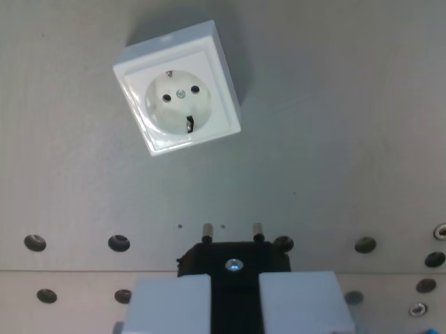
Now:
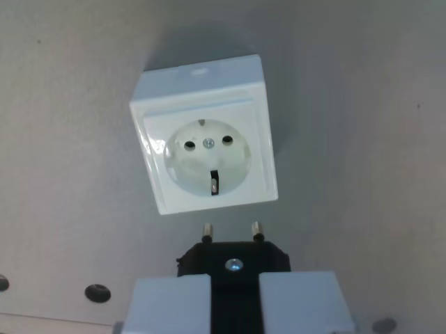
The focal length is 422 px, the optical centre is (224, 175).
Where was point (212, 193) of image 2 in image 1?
[188, 132]
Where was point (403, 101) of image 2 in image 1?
[338, 42]
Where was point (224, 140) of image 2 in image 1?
[193, 90]
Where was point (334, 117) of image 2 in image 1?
[285, 63]
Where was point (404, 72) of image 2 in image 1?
[334, 17]
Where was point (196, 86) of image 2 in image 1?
[162, 47]
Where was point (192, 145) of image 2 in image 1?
[169, 98]
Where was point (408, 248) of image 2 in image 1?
[370, 171]
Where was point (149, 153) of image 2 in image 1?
[133, 104]
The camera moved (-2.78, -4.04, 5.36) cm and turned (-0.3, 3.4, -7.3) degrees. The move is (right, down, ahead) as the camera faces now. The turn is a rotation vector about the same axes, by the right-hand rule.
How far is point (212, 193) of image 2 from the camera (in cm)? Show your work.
In image 1: (188, 132)
Lens distortion: small
Corrected for the turn = (188, 132) rotated by (0.3, -3.4, 7.3) degrees = (169, 124)
Parallax in y = 124 − 193 = -69 px
Pixels from centre = 124 − 175 = -51 px
Depth = (focal length × move down − pixels from centre × move ahead) / parallax = (422 × (-4.04) − (-51) × 5.36) / (-69) = (-1704.88 − (-273.36)) / (-69) = -1431.52 / (-69) = 20.7 cm
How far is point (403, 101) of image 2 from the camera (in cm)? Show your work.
In image 1: (338, 42)
Lens distortion: small
Corrected for the turn = (338, 42) rotated by (0.3, -3.4, 7.3) degrees = (328, 55)
Parallax in x = 328 − 403 = -75 px
Pixels from centre = 328 − 224 = 104 px
Depth = (focal length × move right − pixels from centre × move ahead) / parallax = (422 × (-2.78) − 104 × 5.36) / (-75) = (-1173.16 − 557.44) / (-75) = -1730.6 / (-75) = 23.1 cm
